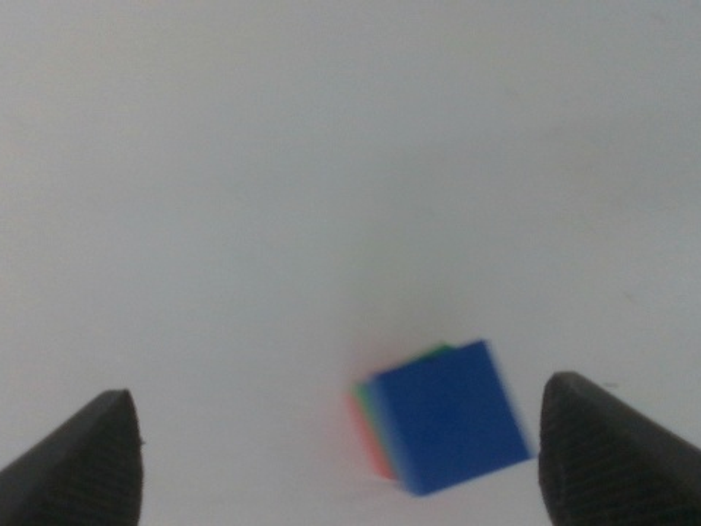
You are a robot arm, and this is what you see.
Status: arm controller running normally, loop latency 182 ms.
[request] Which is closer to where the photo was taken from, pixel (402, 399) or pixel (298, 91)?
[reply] pixel (402, 399)
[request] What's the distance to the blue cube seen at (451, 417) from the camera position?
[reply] 271mm
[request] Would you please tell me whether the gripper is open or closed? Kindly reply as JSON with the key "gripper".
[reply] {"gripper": "open"}
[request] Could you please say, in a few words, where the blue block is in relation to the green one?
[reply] On top of the green one
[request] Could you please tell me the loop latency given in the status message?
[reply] The loop latency is 182 ms.
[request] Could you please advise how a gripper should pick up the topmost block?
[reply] Align the jaws with two opposite sides of the block and close them gently, so that anything beneath it isn't disturbed.
